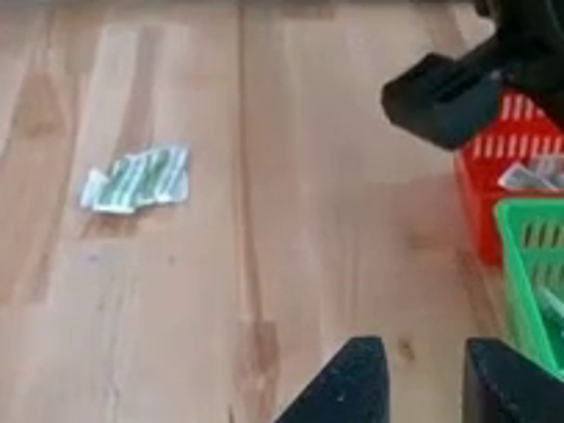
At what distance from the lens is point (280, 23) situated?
677 millimetres

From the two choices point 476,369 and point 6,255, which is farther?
point 6,255

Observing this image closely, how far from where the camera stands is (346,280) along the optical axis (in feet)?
1.51

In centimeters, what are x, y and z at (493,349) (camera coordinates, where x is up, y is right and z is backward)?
(-1.6, 2.4, -9.9)

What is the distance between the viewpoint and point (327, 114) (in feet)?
1.91

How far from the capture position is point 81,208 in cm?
50.2

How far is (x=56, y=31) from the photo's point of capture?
655 millimetres

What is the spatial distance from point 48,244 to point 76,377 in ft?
0.31

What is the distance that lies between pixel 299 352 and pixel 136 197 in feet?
0.47

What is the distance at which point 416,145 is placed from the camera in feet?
1.83

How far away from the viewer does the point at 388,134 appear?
0.56 metres

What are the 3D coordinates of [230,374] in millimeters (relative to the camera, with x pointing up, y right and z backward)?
(-74, -22, -411)

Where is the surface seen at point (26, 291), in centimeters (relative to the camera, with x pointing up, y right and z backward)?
(-3.9, -12.3, -45.1)

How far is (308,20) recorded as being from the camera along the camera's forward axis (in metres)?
0.68

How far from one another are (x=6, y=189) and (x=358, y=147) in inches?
8.04

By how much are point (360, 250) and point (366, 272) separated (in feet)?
0.06

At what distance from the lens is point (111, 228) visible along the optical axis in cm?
49.0

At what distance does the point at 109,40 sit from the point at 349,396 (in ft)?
1.95

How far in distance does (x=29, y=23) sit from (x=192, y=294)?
0.31 metres
